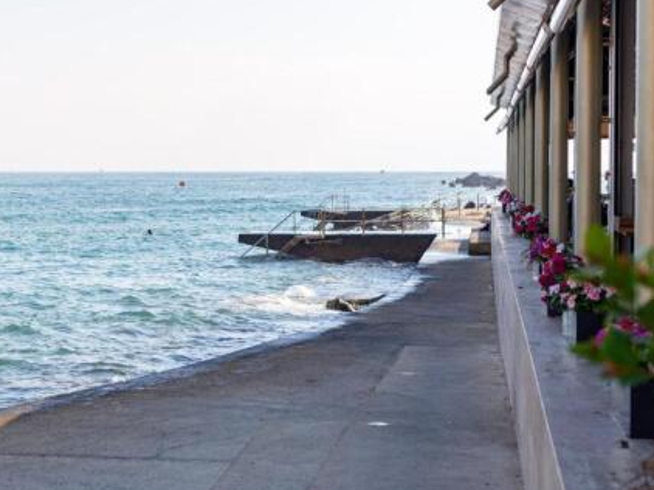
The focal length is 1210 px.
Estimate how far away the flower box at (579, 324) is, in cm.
699.6
